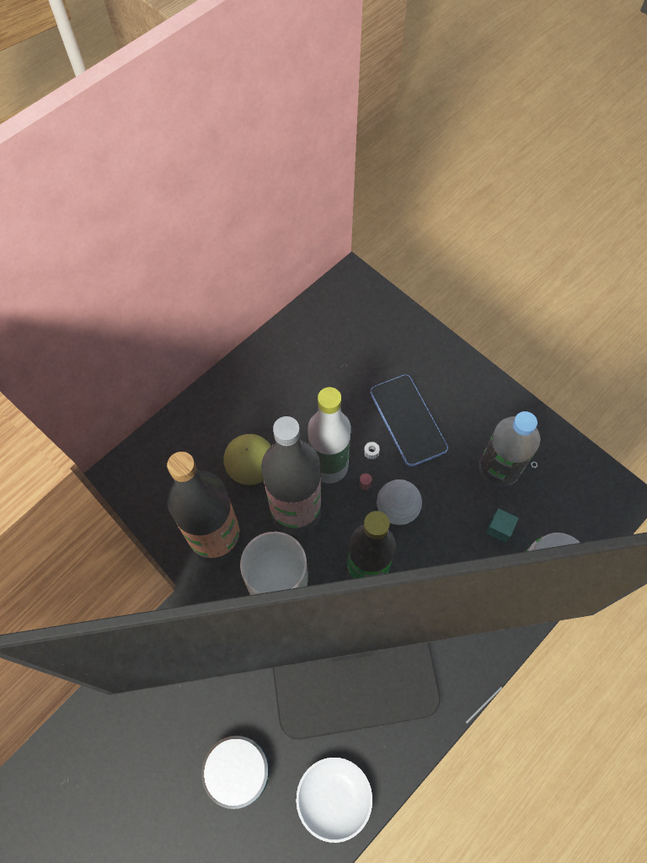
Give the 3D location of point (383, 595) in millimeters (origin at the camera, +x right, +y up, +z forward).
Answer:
(50, -135, 609)

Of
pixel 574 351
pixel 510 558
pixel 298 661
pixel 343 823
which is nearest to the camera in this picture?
pixel 510 558

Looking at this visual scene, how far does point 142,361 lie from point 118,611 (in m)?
0.360

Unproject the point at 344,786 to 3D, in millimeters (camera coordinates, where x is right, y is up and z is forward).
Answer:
(27, -462, 959)

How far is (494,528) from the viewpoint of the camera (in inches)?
42.25

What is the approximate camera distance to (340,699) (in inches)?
39.27

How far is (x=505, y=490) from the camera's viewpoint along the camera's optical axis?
44.55 inches

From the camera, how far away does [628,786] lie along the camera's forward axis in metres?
1.531

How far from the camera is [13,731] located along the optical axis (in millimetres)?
928

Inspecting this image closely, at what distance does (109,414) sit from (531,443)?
61.8 cm

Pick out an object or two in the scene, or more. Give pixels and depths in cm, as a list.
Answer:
- bottle [330, 436]: 99.5 cm
- monitor [339, 633]: 74.6 cm

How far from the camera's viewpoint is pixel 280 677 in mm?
1010

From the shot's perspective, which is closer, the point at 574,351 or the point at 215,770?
the point at 215,770

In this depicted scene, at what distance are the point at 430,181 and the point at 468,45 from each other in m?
0.613

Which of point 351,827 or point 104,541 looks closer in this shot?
point 104,541

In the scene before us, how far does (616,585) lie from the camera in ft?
2.453

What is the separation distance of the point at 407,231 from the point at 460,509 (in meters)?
1.233

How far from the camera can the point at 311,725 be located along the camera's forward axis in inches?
38.76
